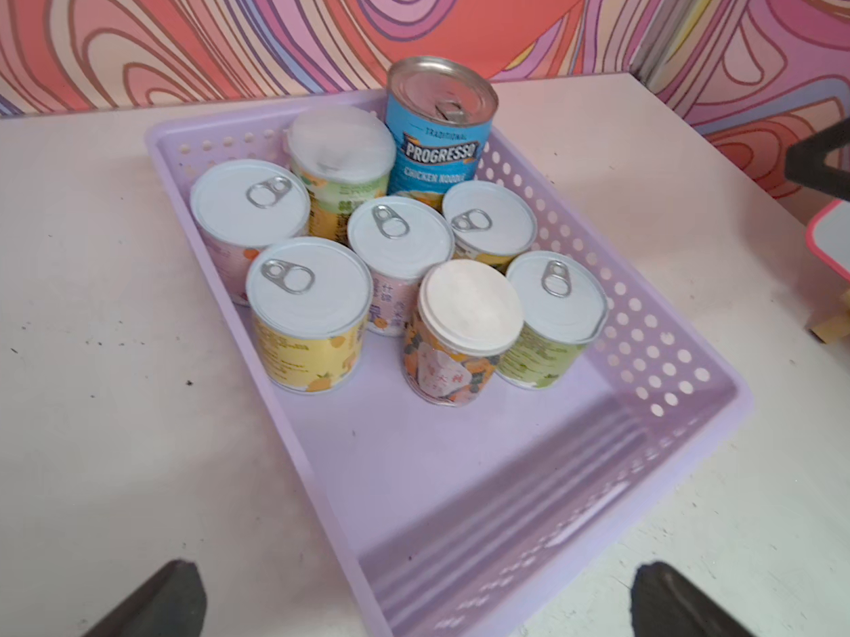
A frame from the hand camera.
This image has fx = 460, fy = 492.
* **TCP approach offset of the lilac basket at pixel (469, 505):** 14.4 cm.
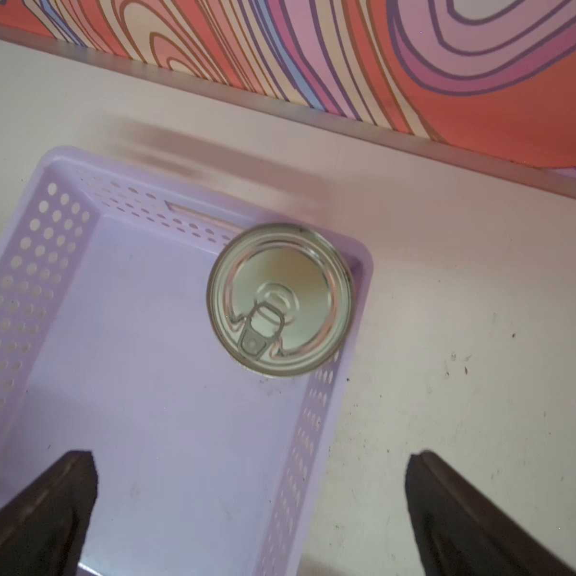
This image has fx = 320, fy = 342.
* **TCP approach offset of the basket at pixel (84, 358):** 16.8 cm.
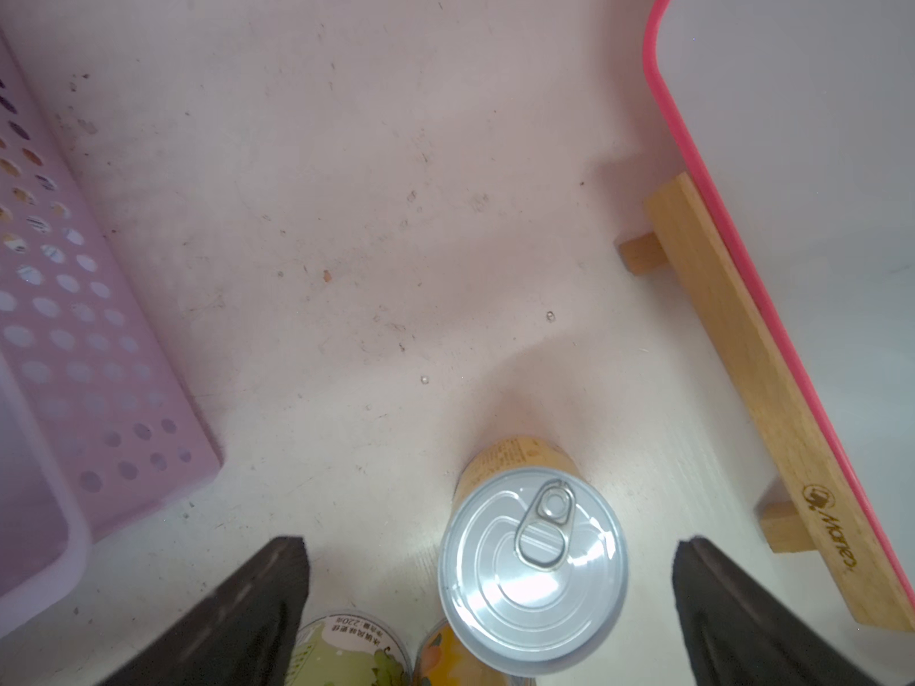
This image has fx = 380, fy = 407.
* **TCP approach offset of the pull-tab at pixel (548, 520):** 4.7 cm.
